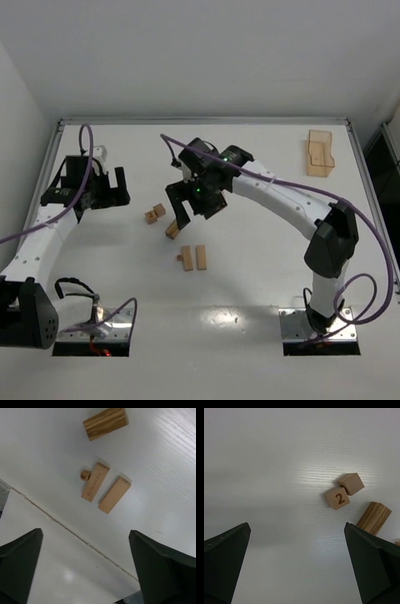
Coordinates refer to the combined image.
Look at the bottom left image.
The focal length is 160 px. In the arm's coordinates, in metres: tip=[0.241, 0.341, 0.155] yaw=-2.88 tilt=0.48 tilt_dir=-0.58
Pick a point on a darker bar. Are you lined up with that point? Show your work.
Darker bar: at (95, 482)
Where the gripper would land: (115, 476)
Offset right in the picture ≈ -0.033 m
Offset up in the picture ≈ -0.011 m
Picture right, in the arm's axes = (cos(yaw), sin(yaw)) = (cos(-2.88), sin(-2.88)) = (-0.966, -0.259)
Picture up, in the arm's axes = (-sin(yaw), cos(yaw)) = (0.259, -0.966)
Move = offset right × picture right + offset up × picture up = -0.033 × (-0.966, -0.259) + (-0.011) × (0.259, -0.966) = (0.029, 0.019) m
Target = tip + move = (0.241, 0.341) + (0.029, 0.019) = (0.270, 0.360) m
Length of the move = √(0.029² + 0.019²) = 0.035 m
Lined up (within 0.02 m)? 0.035 ≥ 0.02, so no
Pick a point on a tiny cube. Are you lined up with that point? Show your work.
Tiny cube: at (85, 475)
Where the gripper would land: (115, 476)
Offset right in the picture ≈ -0.052 m
Offset up in the picture ≈ 0.002 m
Picture right, in the arm's axes = (cos(yaw), sin(yaw)) = (cos(-2.88), sin(-2.88)) = (-0.966, -0.259)
Picture up, in the arm's axes = (-sin(yaw), cos(yaw)) = (0.259, -0.966)
Move = offset right × picture right + offset up × picture up = -0.052 × (-0.966, -0.259) + 0.002 × (0.259, -0.966) = (0.051, 0.012) m
Target = tip + move = (0.241, 0.341) + (0.051, 0.012) = (0.292, 0.353) m
Length of the move = √(0.051² + 0.012²) = 0.052 m
Lined up (within 0.02 m)? 0.052 ≥ 0.02, so no
